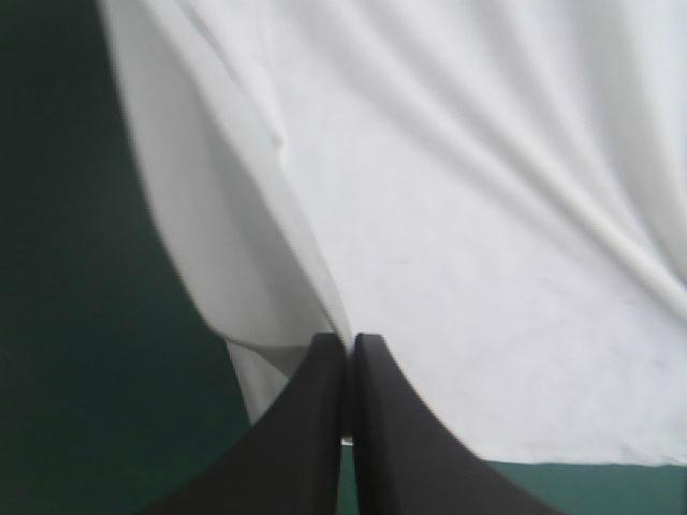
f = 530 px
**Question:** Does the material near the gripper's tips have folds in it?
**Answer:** Yes, it has folds

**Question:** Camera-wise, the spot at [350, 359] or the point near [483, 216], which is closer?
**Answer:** spot at [350, 359]

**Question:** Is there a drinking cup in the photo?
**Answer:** No, there is no drinking cup in view.

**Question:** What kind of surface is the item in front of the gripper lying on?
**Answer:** A dark green surface

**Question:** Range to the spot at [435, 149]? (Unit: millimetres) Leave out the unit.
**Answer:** 244

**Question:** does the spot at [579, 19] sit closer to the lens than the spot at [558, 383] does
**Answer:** Yes

